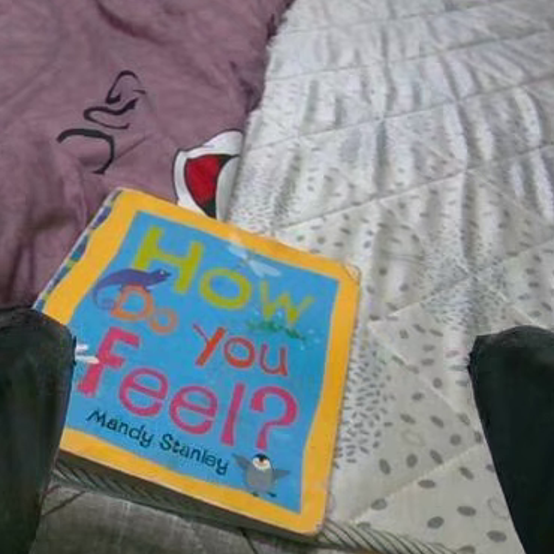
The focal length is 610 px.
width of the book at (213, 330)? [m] Approximately 0.166 m.
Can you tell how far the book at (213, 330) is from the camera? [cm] Somewhere near 33.1 cm.
